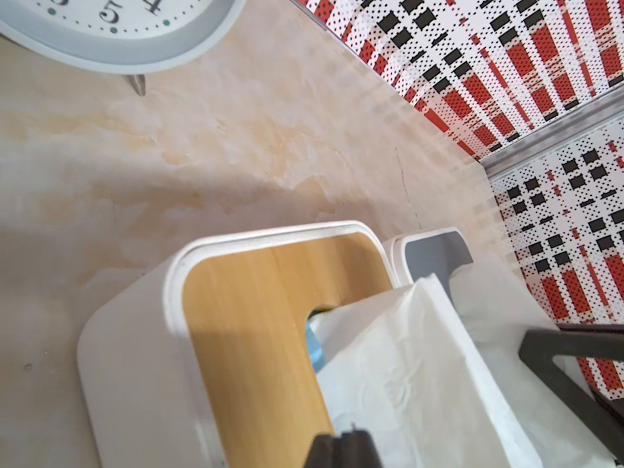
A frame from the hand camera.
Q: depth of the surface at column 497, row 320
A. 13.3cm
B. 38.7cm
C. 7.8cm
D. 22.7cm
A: D. 22.7cm
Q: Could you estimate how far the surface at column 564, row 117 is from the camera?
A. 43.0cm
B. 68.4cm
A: B. 68.4cm
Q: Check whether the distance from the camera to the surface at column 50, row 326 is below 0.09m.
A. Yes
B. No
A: B. No
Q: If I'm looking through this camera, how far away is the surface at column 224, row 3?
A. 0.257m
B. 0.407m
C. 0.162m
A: C. 0.162m
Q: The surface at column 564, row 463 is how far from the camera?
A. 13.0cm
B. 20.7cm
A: B. 20.7cm
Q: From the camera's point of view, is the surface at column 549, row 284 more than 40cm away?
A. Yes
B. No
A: A. Yes
